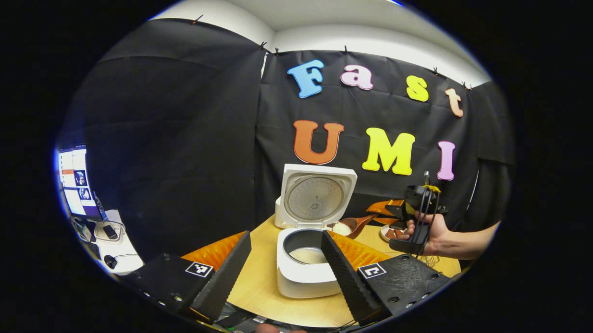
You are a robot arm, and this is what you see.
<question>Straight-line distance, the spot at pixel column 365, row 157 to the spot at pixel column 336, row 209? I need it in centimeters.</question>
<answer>50.8</answer>
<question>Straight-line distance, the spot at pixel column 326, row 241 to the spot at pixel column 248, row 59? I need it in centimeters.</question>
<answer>113.9</answer>
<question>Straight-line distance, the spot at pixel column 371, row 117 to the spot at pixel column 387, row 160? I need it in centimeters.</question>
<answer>31.1</answer>
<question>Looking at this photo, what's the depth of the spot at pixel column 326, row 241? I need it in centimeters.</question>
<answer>13.1</answer>
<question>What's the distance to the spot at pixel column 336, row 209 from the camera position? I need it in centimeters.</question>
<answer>48.8</answer>
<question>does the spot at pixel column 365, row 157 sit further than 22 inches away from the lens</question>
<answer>Yep.</answer>
